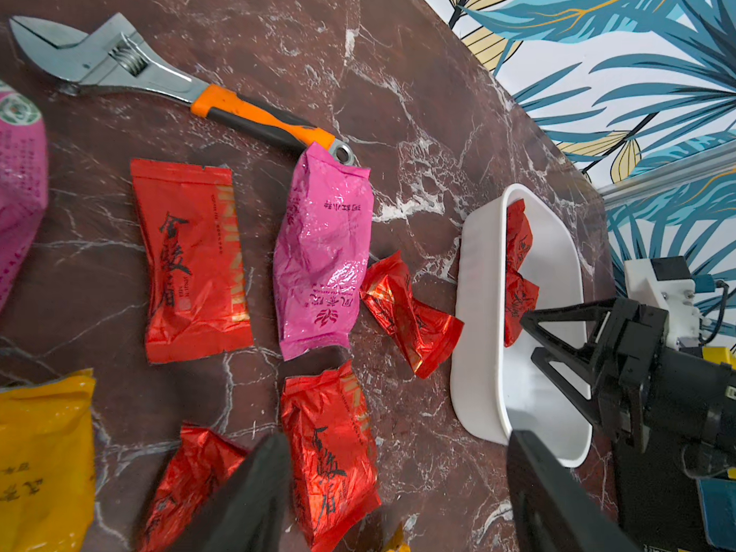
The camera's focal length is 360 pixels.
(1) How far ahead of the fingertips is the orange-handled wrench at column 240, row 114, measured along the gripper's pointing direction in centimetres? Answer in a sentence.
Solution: The remaining forward travel before the fingers are even with the orange-handled wrench at column 240, row 114 is 19.4 cm.
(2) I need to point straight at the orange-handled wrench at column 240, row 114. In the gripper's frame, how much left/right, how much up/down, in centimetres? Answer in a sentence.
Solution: To center the orange-handled wrench at column 240, row 114 on the tool axis, the gripper moves 10.7 cm left and 5.0 cm up.
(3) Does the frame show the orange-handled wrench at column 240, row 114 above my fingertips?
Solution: Yes.
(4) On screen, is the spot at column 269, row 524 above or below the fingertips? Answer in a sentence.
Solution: In the picture, the spot at column 269, row 524 is below the fingertips.
